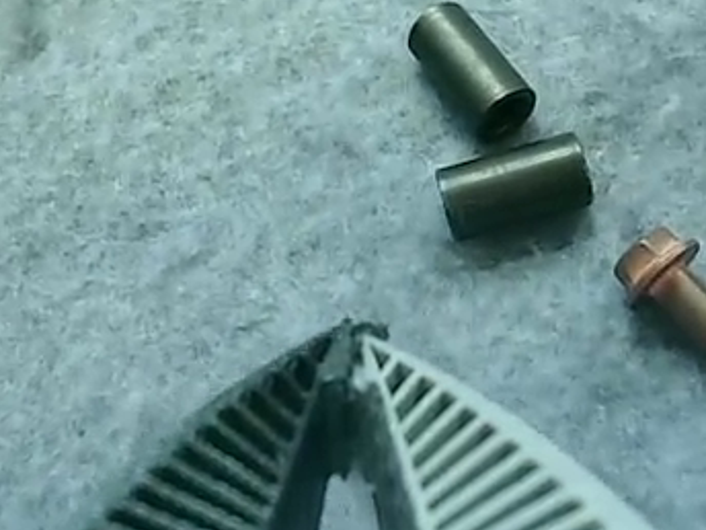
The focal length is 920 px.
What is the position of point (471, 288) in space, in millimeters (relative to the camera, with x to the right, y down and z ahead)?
(28, 6, 218)

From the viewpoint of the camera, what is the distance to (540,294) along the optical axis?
213 millimetres

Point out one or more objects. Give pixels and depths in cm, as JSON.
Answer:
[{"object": "sleeves", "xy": [473, 68], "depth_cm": 22.4}]

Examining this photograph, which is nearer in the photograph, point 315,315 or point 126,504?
point 126,504

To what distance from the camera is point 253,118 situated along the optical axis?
0.25 m

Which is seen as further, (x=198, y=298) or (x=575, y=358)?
(x=198, y=298)

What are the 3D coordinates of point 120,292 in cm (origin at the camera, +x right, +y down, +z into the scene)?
(-5.9, 0.7, 24.0)

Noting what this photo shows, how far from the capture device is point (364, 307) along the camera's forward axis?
222 millimetres

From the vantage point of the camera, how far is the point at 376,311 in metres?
0.22

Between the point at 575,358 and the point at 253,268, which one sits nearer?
the point at 575,358

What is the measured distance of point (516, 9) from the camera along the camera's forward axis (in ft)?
0.81

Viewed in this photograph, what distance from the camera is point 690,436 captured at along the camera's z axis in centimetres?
19.4

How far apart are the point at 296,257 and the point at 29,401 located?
0.241 feet

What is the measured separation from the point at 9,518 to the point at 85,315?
0.05 meters

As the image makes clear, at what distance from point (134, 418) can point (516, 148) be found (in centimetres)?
11.1

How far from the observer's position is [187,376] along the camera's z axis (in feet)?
0.74

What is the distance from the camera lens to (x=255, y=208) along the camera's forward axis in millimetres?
240

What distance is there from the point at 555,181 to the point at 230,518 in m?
0.13
